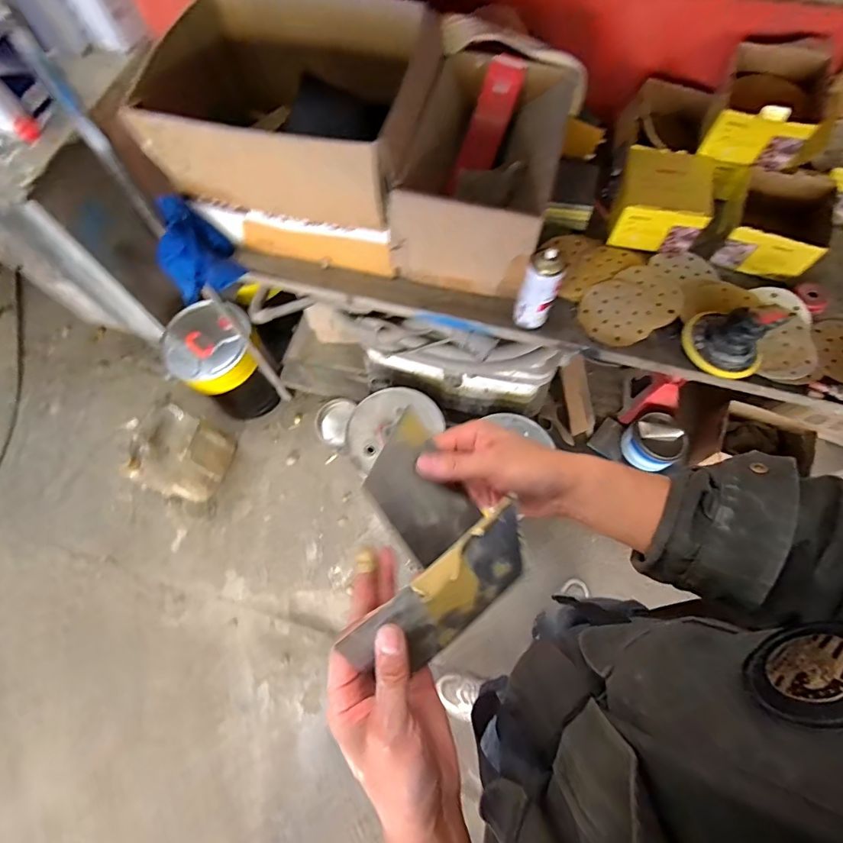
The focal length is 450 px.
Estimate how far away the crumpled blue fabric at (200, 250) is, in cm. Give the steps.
Edges: (156, 198), (223, 293)
True size ≈ 23.5 cm
Size in the image = √((223 − 156)² + (293 − 198)²) = 116 px
Depth = focal length × true size ÷ size in the image = 450 × 23.5 ÷ 116 = 91.2 cm
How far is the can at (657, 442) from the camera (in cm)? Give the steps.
Edges: (620, 442), (687, 443)
True size ≈ 19.1 cm
Size in the image = √((687 − 620)² + (443 − 442)²) = 67 px
Depth = focal length × true size ÷ size in the image = 450 × 19.1 ÷ 67 = 128.3 cm
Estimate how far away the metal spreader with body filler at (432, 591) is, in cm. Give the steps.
Edges: (349, 665), (517, 522)
True size ≈ 14.5 cm
Size in the image = √((517 − 349)² + (665 − 522)²) = 221 px
Depth = focal length × true size ÷ size in the image = 450 × 14.5 ÷ 221 = 29.5 cm
